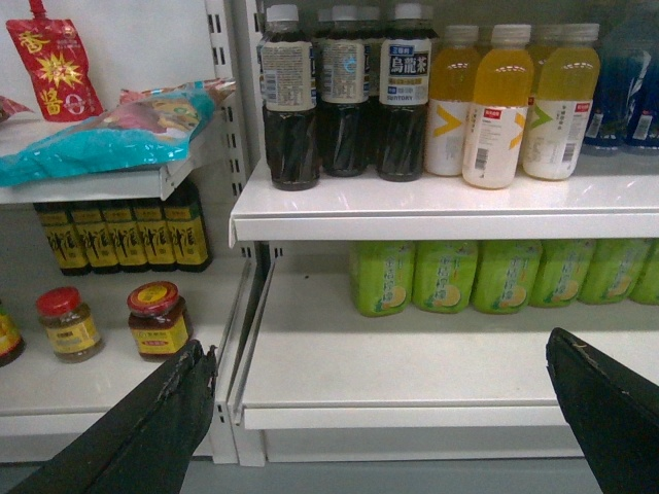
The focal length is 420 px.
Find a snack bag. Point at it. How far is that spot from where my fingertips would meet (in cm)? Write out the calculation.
Where the fingertips would meet: pixel (371, 348), depth ≈ 10.0 cm
Snack bag: pixel (48, 45), depth ≈ 66.2 cm
Forward = object depth - fingertip depth = 66.2 - 10.0 = 56.2 cm
Right of the fingertips ≈ -46.4 cm
Down from the fingertips ≈ -35.6 cm
Straight-line distance = √(forward² + right² + down²) = √(56.2² + (-46.4)² + (-35.6)²) = 81.1 cm
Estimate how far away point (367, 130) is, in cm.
57.6
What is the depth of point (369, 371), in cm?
63.0
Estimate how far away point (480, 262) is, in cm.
69.5
